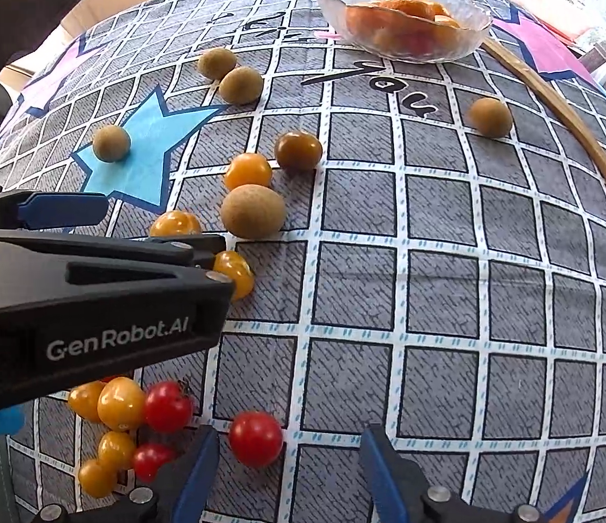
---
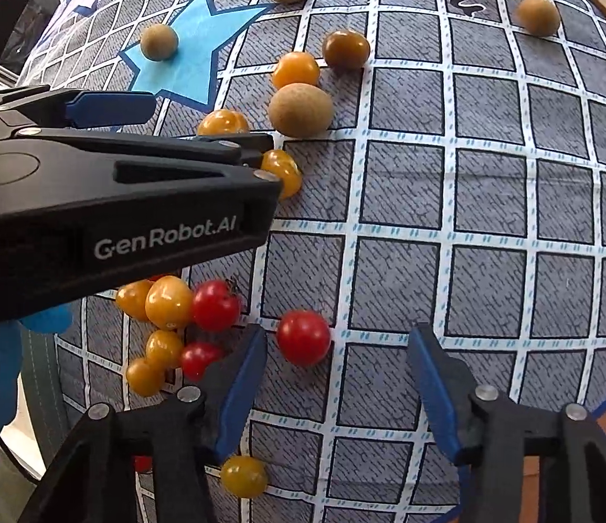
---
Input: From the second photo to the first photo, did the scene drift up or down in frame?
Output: down
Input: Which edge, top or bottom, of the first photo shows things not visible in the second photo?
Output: top
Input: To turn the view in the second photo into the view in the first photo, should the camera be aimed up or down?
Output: up
